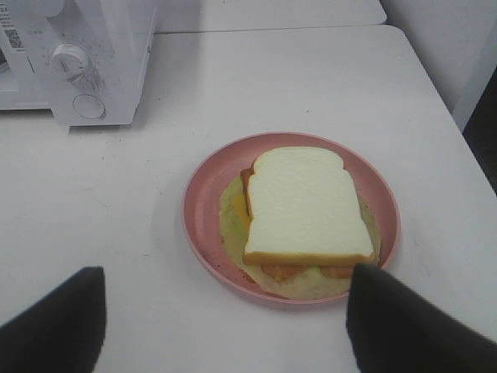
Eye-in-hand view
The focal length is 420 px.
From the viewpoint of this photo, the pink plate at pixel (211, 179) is 46 centimeters away.
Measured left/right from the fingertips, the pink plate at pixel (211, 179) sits 1 centimeter left.
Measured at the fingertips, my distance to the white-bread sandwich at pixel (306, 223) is 27 centimeters.
